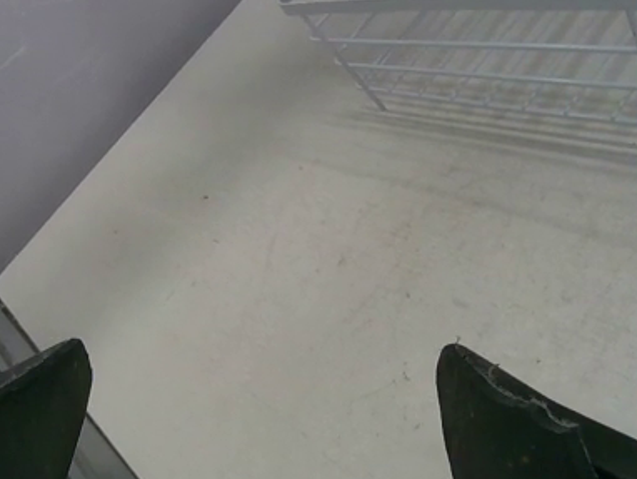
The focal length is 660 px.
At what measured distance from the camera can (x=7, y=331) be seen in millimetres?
680

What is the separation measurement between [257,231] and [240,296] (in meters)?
0.065

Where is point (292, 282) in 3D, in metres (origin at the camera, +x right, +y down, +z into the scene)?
(-0.019, 0.032, 0.477)

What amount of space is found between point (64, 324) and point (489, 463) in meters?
0.569

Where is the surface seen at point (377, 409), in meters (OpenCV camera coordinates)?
(0.034, 0.098, 0.371)

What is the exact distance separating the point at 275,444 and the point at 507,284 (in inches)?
6.61

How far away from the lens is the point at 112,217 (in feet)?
2.262

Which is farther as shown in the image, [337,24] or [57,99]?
[57,99]

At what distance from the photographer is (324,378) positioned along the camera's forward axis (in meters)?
0.405

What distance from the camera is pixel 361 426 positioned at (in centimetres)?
36.9

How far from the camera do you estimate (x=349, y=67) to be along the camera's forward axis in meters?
0.518

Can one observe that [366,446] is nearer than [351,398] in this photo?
Yes

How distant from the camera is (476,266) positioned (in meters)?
0.398

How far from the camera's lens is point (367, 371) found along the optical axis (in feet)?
1.285

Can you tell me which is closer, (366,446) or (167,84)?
(366,446)

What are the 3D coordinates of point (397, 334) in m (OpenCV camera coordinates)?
(0.048, 0.058, 0.397)

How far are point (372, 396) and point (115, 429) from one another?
0.706ft

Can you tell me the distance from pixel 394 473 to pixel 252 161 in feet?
1.137

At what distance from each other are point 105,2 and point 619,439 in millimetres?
828

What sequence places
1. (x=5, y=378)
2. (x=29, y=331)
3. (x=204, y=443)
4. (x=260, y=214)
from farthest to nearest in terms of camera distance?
(x=29, y=331) → (x=260, y=214) → (x=204, y=443) → (x=5, y=378)

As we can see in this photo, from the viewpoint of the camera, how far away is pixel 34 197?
0.797 meters

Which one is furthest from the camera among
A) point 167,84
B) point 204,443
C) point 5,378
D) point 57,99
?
point 167,84

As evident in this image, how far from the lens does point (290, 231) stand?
1.682 feet
